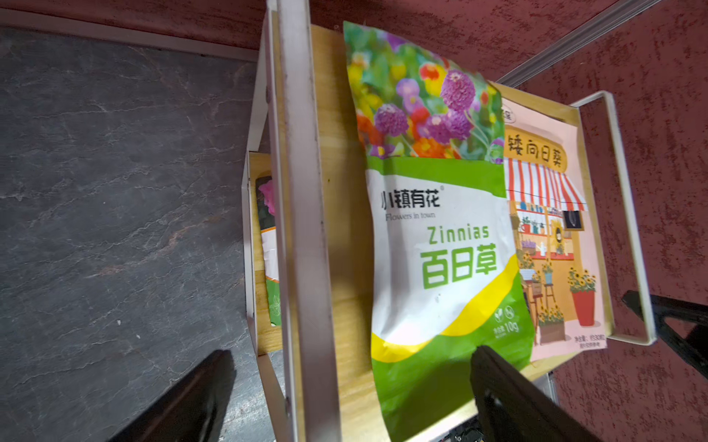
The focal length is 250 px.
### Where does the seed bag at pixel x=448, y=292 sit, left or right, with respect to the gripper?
right

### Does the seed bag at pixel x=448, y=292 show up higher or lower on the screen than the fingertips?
higher

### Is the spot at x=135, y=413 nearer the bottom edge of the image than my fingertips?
yes

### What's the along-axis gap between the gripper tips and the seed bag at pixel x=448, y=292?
35 mm

